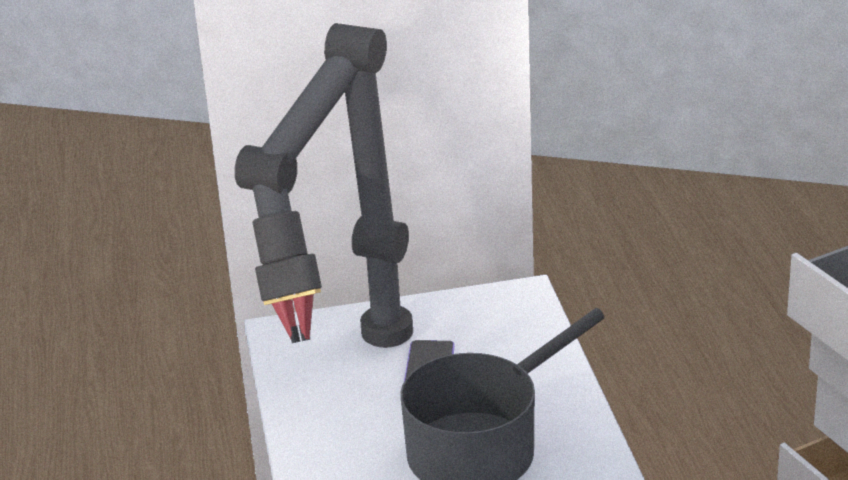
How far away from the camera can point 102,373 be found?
4.417 metres

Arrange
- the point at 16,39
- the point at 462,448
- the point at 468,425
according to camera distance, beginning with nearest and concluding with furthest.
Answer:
the point at 462,448
the point at 468,425
the point at 16,39

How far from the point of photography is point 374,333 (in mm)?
2828

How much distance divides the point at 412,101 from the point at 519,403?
61.3 cm

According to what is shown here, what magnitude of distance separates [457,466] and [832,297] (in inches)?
41.40

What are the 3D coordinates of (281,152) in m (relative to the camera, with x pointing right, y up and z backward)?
(-0.213, 0.131, -2.554)

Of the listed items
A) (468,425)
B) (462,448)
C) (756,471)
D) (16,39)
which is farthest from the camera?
(16,39)

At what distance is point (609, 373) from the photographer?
430.4 cm

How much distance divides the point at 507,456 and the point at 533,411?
0.080 m

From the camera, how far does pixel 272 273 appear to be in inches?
100.96

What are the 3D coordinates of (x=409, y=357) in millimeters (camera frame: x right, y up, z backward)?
(-24, -193, -2801)

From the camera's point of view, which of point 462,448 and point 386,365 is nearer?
point 462,448

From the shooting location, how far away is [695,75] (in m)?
4.994

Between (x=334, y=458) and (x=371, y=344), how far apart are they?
295mm

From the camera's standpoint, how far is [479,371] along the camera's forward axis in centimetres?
263.2

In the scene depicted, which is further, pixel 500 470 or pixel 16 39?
pixel 16 39

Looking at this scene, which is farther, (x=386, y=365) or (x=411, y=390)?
(x=386, y=365)

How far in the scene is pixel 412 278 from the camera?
313.0 centimetres

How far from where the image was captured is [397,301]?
282.5cm

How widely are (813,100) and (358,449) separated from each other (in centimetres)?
271.3

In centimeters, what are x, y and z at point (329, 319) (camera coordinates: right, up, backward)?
(-16.2, -13.6, -292.3)

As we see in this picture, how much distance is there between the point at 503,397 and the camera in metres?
2.637

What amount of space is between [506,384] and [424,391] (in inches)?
4.97
